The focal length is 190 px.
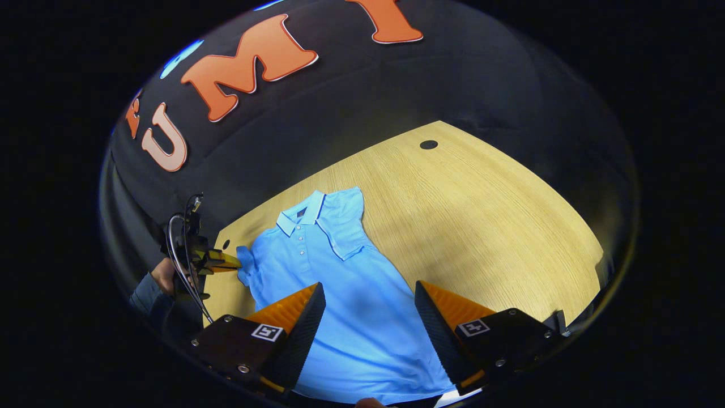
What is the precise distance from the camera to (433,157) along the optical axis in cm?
42.7

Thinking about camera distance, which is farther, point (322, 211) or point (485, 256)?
point (322, 211)

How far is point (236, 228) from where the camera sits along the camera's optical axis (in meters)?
0.581

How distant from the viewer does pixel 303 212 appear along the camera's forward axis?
46.0 centimetres

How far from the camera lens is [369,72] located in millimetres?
344

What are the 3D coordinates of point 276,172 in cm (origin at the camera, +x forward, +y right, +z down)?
(54.1, -29.1, -13.5)

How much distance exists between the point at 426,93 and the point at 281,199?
61.4cm

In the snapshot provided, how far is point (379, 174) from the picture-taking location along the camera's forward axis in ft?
1.512

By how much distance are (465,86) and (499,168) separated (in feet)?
1.201

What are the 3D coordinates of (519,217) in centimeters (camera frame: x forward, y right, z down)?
(23.2, 27.4, 1.8)

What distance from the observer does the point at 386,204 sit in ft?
1.243

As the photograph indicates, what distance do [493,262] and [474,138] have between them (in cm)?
40.2

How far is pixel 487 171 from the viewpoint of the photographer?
1.065 ft

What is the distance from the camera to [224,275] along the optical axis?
0.414 meters

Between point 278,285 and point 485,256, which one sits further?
point 278,285

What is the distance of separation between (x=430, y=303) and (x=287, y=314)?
9.5 cm

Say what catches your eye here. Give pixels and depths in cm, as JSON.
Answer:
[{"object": "bunched sleeve", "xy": [246, 269], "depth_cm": 36.3}, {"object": "table", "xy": [481, 215], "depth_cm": 27.2}]

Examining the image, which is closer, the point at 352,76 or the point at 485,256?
the point at 485,256
